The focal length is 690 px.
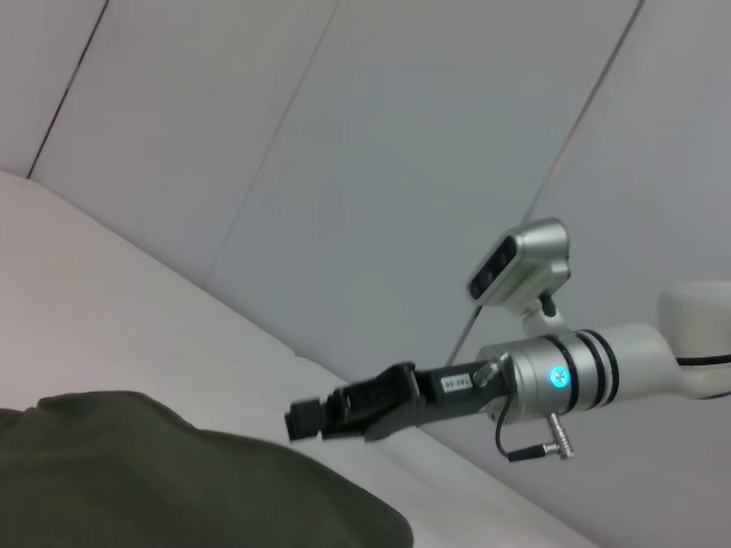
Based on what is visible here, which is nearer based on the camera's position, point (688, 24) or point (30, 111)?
point (688, 24)

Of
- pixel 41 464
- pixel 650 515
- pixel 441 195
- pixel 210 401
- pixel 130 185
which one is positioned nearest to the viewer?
pixel 41 464

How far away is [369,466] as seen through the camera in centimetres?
66.7

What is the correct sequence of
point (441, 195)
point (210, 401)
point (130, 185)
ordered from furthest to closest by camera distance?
point (130, 185)
point (441, 195)
point (210, 401)

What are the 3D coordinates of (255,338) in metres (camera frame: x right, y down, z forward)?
(-0.135, 0.079, 0.919)

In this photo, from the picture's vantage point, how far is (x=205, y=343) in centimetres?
79.2

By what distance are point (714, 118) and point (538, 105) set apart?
192 mm

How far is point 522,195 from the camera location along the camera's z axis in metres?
0.85

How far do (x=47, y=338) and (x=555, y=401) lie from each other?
0.41 m

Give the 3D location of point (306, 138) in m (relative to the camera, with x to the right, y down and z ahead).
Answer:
(-0.072, -0.199, 0.985)

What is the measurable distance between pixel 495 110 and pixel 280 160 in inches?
12.32

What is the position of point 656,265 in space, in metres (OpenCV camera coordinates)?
(0.330, -0.015, 0.776)

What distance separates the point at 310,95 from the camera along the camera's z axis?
98.7 centimetres

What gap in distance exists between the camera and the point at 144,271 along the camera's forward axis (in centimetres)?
96.3

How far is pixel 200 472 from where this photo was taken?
18.52 inches

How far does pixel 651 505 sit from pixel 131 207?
32.94 inches

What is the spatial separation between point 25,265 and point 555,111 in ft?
2.05

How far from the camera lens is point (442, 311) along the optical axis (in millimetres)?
881

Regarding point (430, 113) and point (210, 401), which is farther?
point (430, 113)

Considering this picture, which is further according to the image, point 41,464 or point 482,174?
point 482,174

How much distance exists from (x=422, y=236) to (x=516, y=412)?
1.380 feet

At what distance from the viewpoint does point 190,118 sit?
1.07 metres

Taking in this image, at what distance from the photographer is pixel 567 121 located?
2.739 ft
